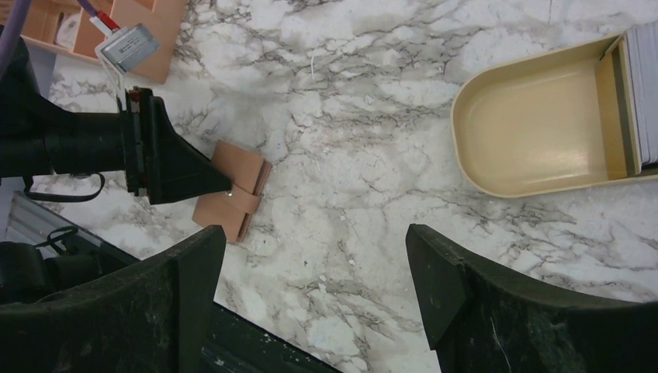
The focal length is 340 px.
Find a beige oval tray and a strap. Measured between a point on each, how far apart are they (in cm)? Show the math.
Beige oval tray: pixel (524, 114), depth ≈ 28.0 cm
Strap: pixel (240, 198), depth ≈ 38.0 cm
Gap across the image ≈ 27.4 cm
Depth gap = 38.0 - 28.0 = 10.0 cm
Straight-line distance = √(gap across the image² + depth gap²) = √(27.4² + 10.0²) = 29.2 cm
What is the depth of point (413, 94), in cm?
32.2
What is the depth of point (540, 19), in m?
0.279
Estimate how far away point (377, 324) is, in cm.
32.8
